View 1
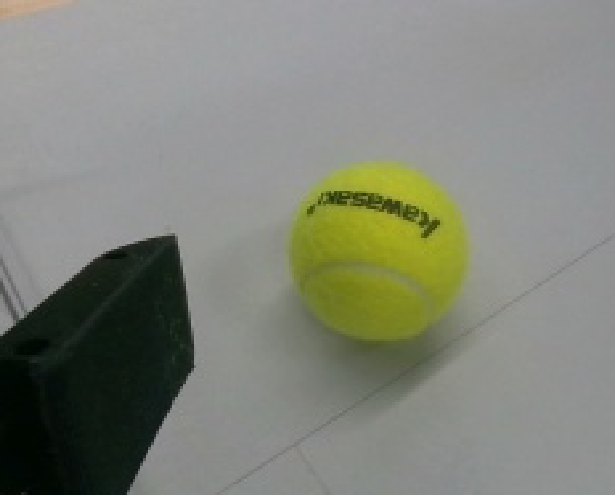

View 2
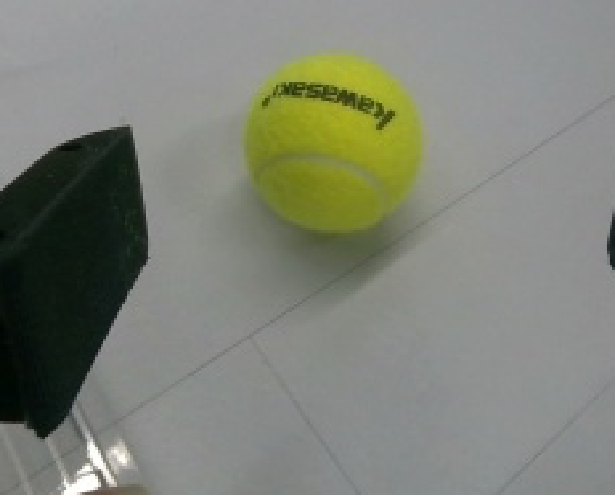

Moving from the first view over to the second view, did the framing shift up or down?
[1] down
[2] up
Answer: [1]
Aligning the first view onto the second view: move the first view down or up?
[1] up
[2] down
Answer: [1]
